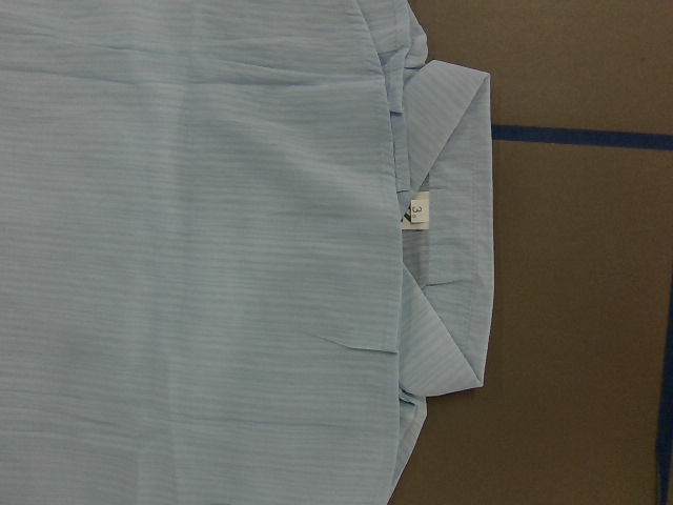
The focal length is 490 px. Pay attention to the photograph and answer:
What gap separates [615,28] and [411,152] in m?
0.151

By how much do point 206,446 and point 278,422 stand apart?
5.3 cm

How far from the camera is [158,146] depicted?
34.4 centimetres

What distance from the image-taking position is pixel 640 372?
303mm

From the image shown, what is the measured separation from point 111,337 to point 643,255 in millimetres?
356

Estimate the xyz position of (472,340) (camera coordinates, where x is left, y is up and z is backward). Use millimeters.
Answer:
(-87, -58, -313)

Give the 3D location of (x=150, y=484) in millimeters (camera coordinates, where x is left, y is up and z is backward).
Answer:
(129, -161, -334)

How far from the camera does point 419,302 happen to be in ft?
1.047

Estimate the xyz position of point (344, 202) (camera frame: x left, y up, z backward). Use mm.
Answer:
(-4, 32, -325)

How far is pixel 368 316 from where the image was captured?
32.0 centimetres

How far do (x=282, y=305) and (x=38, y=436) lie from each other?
0.199 metres

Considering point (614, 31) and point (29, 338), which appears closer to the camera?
point (614, 31)

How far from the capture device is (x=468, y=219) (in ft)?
1.040

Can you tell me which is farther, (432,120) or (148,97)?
(148,97)

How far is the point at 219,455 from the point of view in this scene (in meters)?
0.329

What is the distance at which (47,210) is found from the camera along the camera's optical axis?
355mm

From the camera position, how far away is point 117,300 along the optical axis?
34.1 cm

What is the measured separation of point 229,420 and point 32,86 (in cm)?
28.4

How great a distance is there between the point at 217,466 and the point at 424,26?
32.8 centimetres

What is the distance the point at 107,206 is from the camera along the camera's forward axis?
34.9 centimetres

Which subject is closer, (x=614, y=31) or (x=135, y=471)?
(x=614, y=31)
